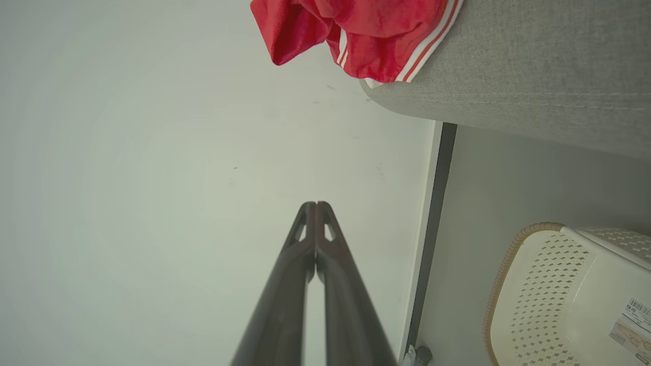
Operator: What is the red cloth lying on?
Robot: The red cloth is lying on a piece of furniture covered in grey fabric.
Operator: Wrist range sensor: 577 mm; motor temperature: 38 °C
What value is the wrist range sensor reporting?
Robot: The wrist range sensor is reporting 577 mm.
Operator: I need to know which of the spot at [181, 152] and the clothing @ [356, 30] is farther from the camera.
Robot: spot at [181, 152]
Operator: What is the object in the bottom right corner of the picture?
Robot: A cream plastic basket
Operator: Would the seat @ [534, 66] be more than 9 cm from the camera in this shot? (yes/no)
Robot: yes
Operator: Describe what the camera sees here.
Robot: A dark two-fingered gripper points into the view in front of a large, plain pale surface. At the top, a red piece of clothing with white stripes lies on something covered in grey fabric. A cream basket with small holes in its sides is at the lower right.
